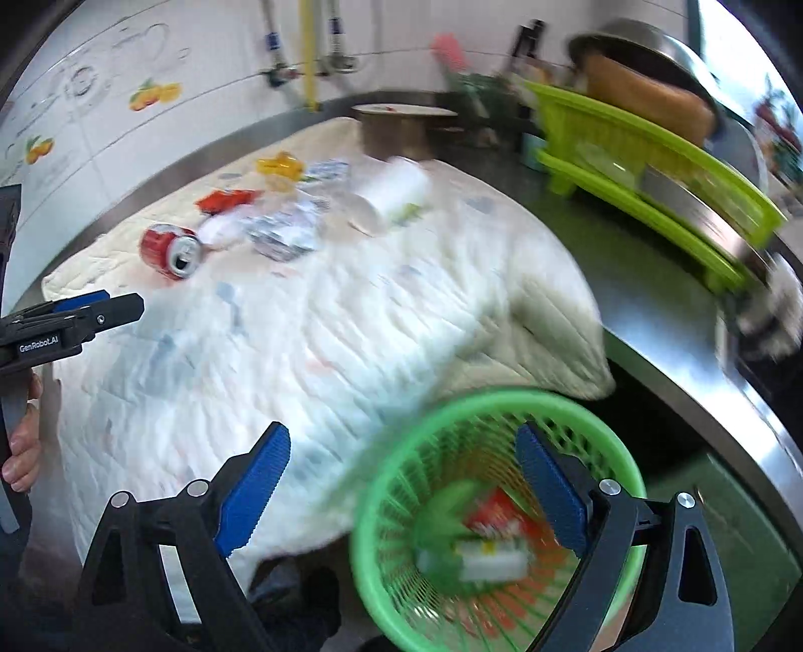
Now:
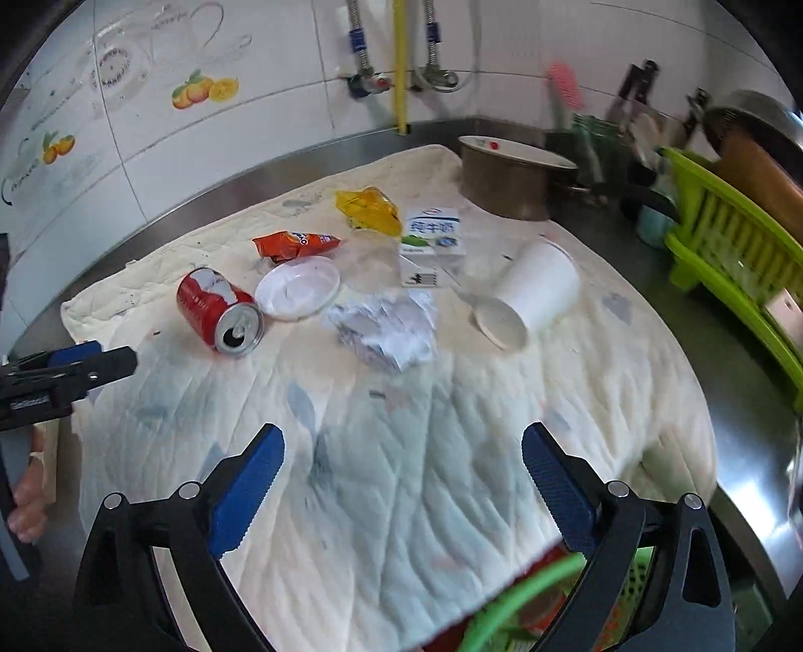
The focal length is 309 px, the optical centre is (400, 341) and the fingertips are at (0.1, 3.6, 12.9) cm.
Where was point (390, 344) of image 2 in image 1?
[280, 232]
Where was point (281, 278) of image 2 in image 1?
[216, 225]
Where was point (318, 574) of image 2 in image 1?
[227, 394]
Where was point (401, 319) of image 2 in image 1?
[291, 221]
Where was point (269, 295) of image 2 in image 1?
[207, 235]
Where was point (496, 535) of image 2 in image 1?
[356, 345]
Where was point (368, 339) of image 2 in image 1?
[265, 231]
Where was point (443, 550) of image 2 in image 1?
[315, 357]
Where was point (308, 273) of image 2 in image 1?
[236, 219]
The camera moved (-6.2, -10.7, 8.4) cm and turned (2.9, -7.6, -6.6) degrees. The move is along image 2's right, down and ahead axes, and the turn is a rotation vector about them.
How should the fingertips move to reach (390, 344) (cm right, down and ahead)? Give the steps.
Match in image 1: (280, 232)
Lens distortion: too large to triangulate
Estimated depth ≈ 21.5 cm
Right of the camera = (x - centre x) · depth / focal length = (390 - 400) · 21.5 / 309 = -0.7 cm
Down from the camera = (y - centre y) · depth / focal length = (344 - 341) · 21.5 / 309 = 0.2 cm
From the fingertips = (right, down, depth) - fingertips = (-0.7, 0.2, 21.5) - (0.1, 3.6, 12.9) = (-0.8, -3.4, 8.6) cm
Is that point where the fingertips would close? no
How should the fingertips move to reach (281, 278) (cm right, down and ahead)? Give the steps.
Match in image 1: (216, 225)
Lens distortion: too large to triangulate
Estimated depth ≈ 33.0 cm
Right of the camera ≈ -13.7 cm
Down from the camera ≈ -7.2 cm
From the fingertips = (right, down, depth) - fingertips = (-13.7, -7.2, 33.0) - (0.1, 3.6, 12.9) = (-13.8, -10.8, 20.1) cm
Is that point where the fingertips would close? no
